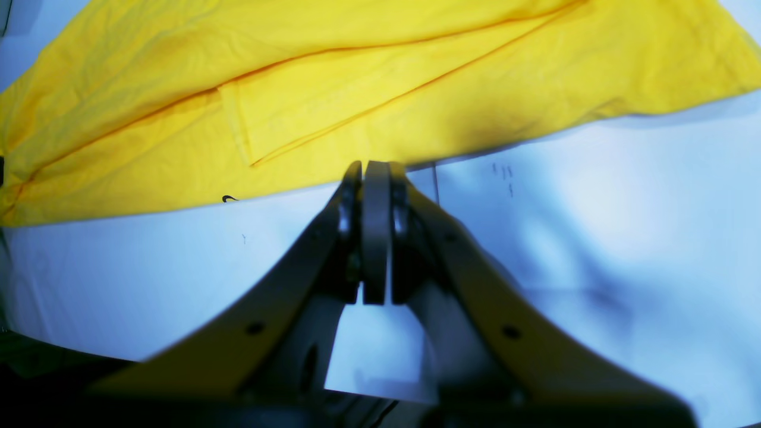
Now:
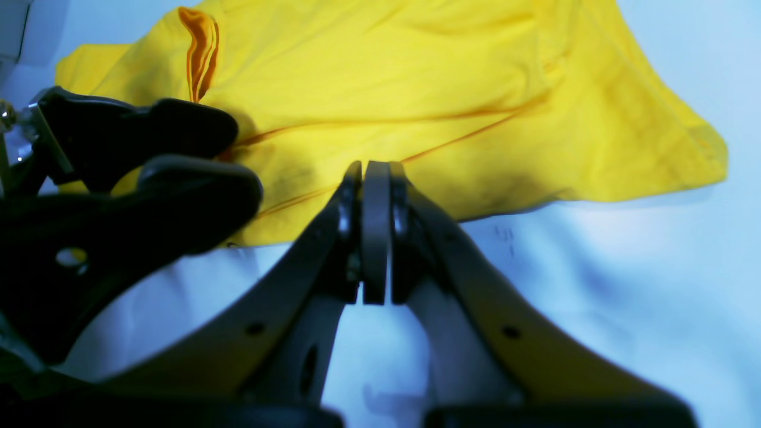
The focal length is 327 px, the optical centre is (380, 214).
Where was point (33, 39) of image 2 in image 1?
out of view
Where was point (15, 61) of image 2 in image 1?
out of view
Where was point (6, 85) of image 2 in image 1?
out of view
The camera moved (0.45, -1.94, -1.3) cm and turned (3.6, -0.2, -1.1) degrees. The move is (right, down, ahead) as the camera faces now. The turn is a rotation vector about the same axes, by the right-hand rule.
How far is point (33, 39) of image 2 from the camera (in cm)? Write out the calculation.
In image 1: out of view, so can't triangulate
Depth by eye ≈ 39.5 cm
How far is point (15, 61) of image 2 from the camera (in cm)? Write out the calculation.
In image 1: out of view, so can't triangulate
Depth by eye ≈ 41.5 cm
